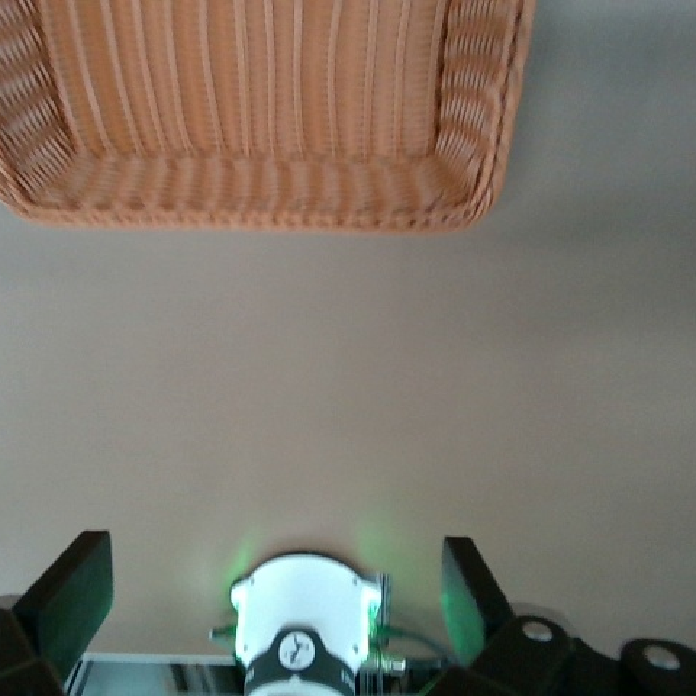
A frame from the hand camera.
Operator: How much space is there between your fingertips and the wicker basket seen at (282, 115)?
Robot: about 33 cm
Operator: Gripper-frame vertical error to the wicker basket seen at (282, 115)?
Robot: 21 cm up
